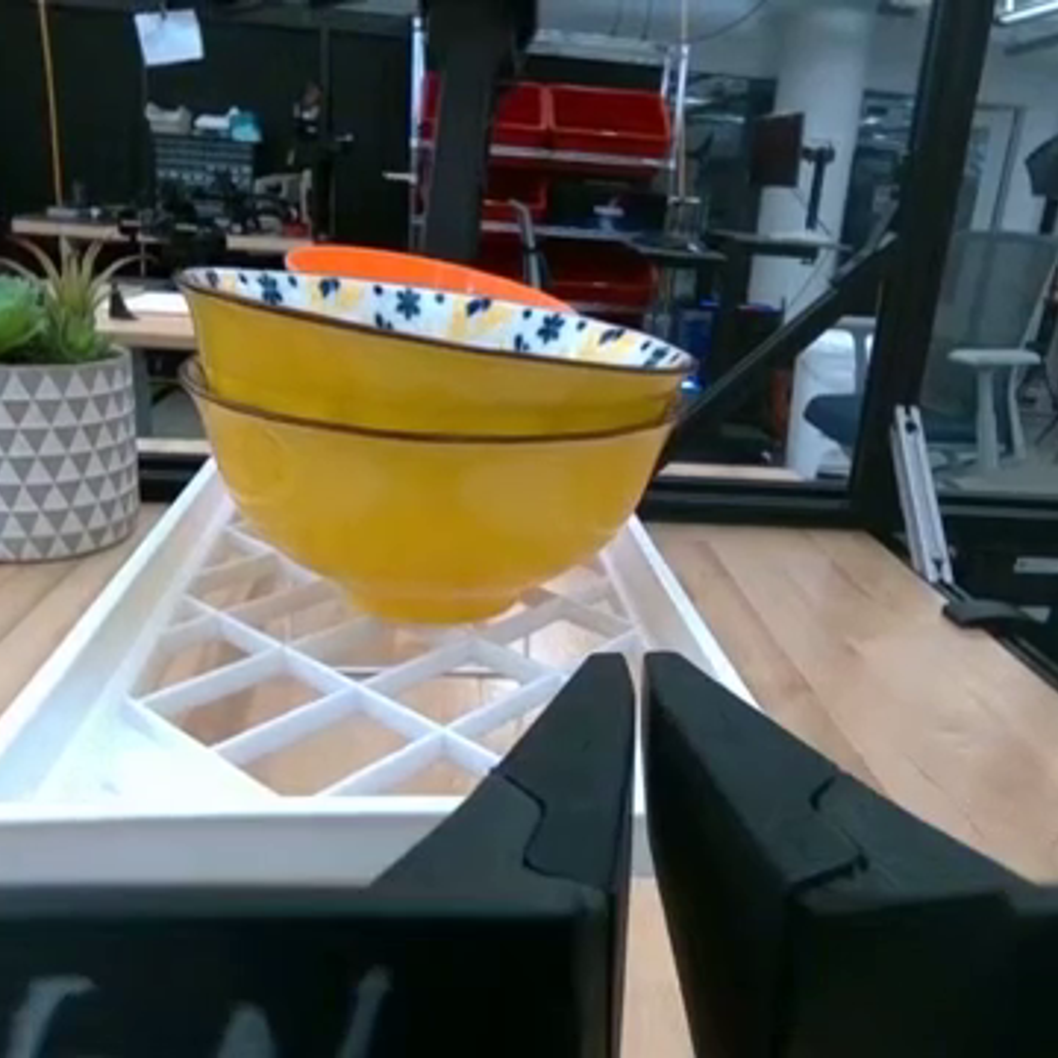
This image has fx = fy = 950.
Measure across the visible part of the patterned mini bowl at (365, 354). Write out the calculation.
Real size ≈ 10.0 cm
Opposite edges: (197, 333), (678, 393)
Size in the image = √((678 − 197)² + (393 − 333)²) = 485 px
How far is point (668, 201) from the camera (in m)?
4.691
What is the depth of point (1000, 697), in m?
0.535
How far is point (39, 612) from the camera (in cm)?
54.6
